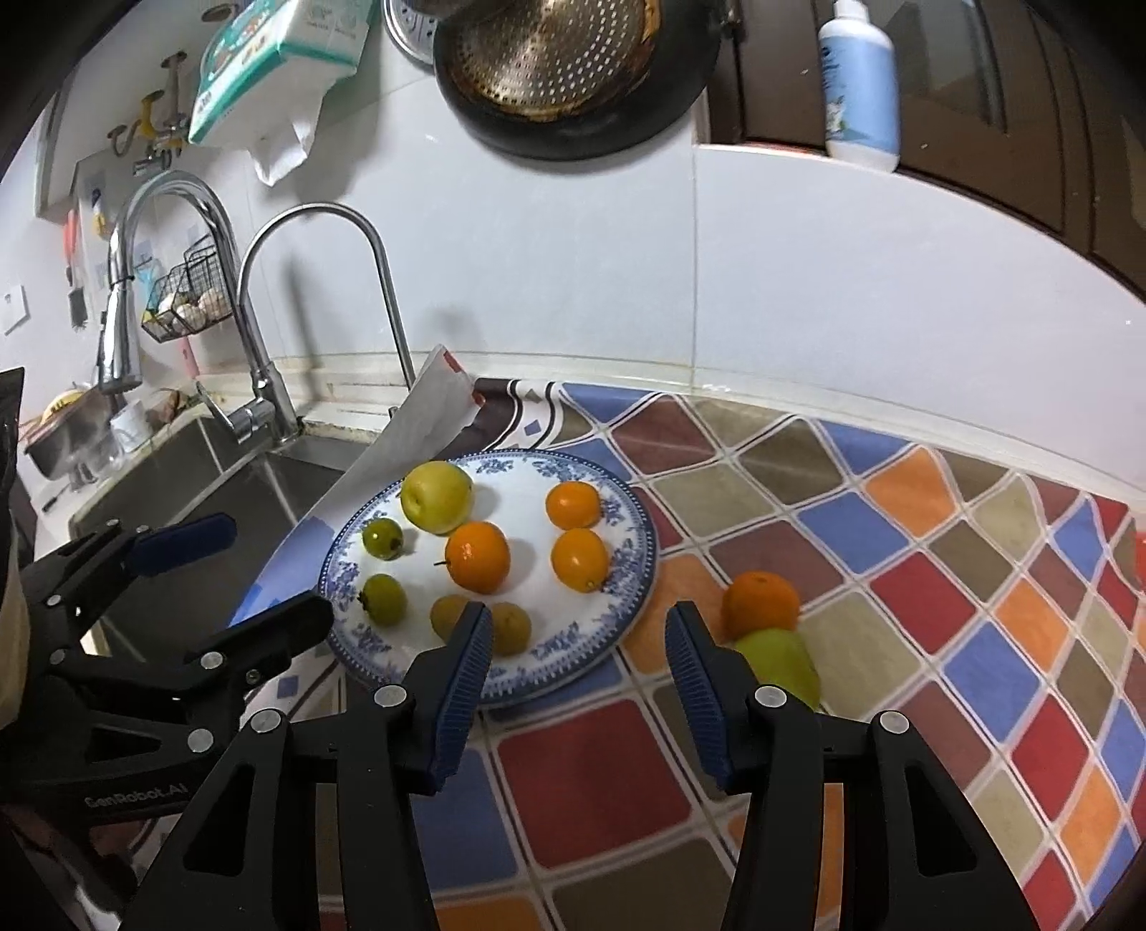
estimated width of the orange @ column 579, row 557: 3.4 cm.
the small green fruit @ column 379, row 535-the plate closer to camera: The plate.
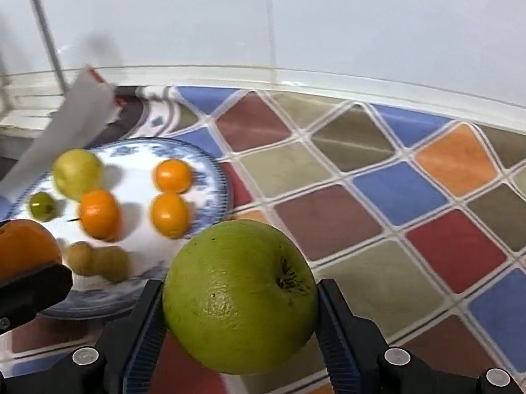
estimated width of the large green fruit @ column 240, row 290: 4.5 cm.
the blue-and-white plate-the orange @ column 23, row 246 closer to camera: The orange.
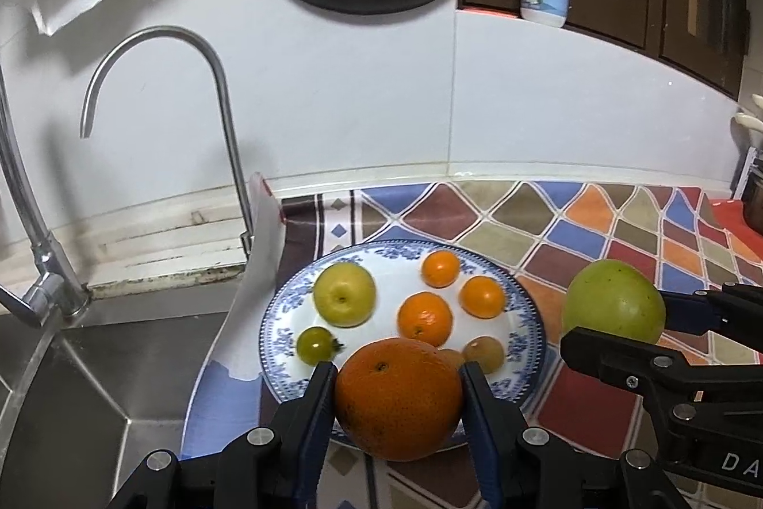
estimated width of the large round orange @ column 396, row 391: 3.9 cm.
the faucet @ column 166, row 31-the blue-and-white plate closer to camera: The faucet.
